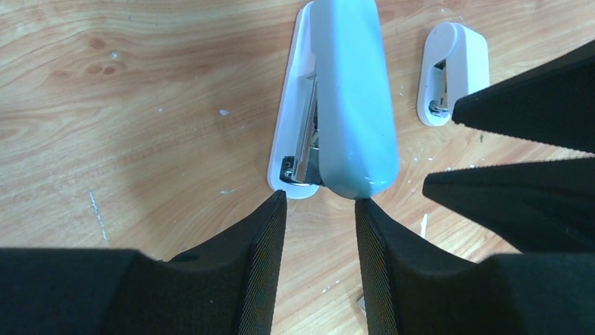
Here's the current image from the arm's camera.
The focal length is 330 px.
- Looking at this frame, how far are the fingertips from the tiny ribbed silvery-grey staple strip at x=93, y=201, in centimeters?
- 9.7 cm
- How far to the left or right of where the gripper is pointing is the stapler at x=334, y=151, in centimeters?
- Right 0.6 cm
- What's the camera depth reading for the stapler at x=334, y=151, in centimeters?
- 12.2 cm
